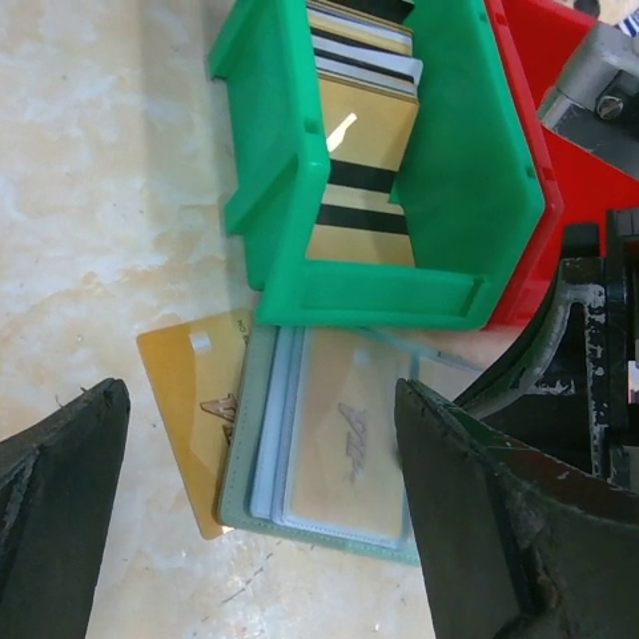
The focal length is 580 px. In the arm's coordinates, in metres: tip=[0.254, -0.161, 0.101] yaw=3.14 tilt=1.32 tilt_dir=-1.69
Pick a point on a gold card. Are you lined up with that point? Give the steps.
Gold card: at (193, 353)
Where the gripper would land if it went straight down: (166, 455)
Gap right in the picture ≈ 0.009 m
Gap up in the picture ≈ 0.043 m
Picture right, in the arm's axes = (cos(yaw), sin(yaw)) = (cos(3.14), sin(3.14)) = (-1.000, 0.002)
Picture up, in the arm's axes = (-sin(yaw), cos(yaw)) = (-0.002, -1.000)
Move = gap right * picture right + gap up * picture up = 0.009 * (-1.000, 0.002) + 0.043 * (-0.002, -1.000) = (-0.009, -0.043) m
Goal = tip + move = (0.254, -0.161) + (-0.009, -0.043) = (0.245, -0.204) m
Length of the move = sqrt((-0.009)^2 + (-0.043)^2) = 0.044 m
Lined up (within 0.02 m)? 0.044 >= 0.02, so no
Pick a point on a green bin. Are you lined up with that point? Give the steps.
Green bin: at (467, 187)
Where the gripper would land if it went straight down: (166, 455)
Gap right in the picture ≈ 0.123 m
Gap up in the picture ≈ 0.125 m
Picture right, in the arm's axes = (cos(yaw), sin(yaw)) = (cos(3.14), sin(3.14)) = (-1.000, 0.002)
Picture up, in the arm's axes = (-sin(yaw), cos(yaw)) = (-0.002, -1.000)
Move = gap right * picture right + gap up * picture up = 0.123 * (-1.000, 0.002) + 0.125 * (-0.002, -1.000) = (-0.123, -0.125) m
Goal = tip + move = (0.254, -0.161) + (-0.123, -0.125) = (0.131, -0.286) m
Length of the move = sqrt((-0.123)^2 + (-0.125)^2) = 0.175 m
Lined up (within 0.02 m)? 0.175 >= 0.02, so no
